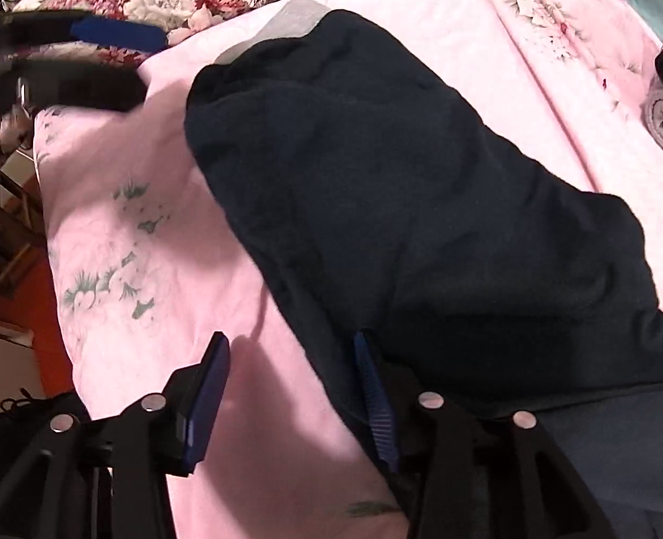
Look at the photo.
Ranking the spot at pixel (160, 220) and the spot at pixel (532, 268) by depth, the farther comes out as the spot at pixel (160, 220).
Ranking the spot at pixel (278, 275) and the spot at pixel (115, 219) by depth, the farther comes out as the spot at pixel (115, 219).
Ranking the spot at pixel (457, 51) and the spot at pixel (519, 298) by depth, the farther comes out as the spot at pixel (457, 51).
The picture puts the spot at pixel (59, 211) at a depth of 16.6 centimetres.
